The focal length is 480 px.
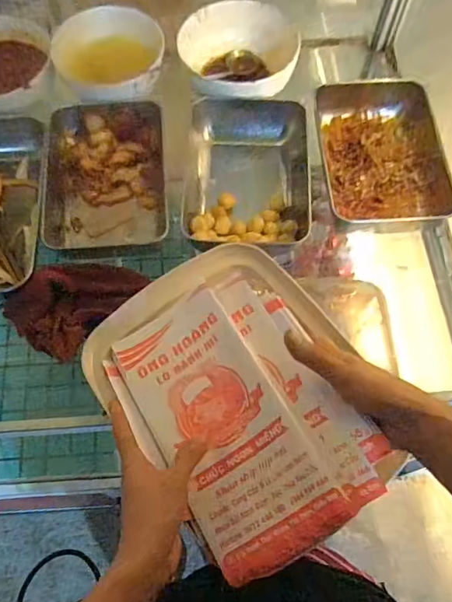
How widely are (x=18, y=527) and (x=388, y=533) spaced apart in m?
0.979

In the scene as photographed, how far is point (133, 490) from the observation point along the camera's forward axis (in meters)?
0.374

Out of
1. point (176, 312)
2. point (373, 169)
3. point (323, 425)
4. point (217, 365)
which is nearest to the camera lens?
point (323, 425)

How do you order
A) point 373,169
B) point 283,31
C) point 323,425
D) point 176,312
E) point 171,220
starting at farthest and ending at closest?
point 283,31 > point 373,169 > point 171,220 > point 176,312 > point 323,425

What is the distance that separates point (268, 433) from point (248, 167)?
39.2cm

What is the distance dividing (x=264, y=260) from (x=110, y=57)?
363mm

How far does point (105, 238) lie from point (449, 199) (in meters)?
0.410

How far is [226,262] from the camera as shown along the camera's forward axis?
51.8cm

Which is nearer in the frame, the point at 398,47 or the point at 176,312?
the point at 176,312

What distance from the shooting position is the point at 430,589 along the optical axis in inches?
45.81

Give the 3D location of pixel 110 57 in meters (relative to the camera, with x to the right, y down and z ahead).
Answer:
(-0.152, -0.313, 0.662)

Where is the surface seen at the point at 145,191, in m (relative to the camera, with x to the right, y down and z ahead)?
(-0.105, -0.137, 0.629)

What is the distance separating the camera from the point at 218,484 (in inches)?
16.07

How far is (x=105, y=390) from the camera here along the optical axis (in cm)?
45.7

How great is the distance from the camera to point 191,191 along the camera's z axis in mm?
596

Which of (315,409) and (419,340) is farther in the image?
(419,340)

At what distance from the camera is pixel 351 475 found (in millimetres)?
377

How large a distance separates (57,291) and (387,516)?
110.0 cm

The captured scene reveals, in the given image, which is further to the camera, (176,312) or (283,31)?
(283,31)

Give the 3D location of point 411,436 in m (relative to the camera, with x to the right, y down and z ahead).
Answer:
(0.147, 0.109, 0.375)

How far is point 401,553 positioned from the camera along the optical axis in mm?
1197

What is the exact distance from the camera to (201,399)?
44.6 centimetres

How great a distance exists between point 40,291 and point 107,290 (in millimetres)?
73
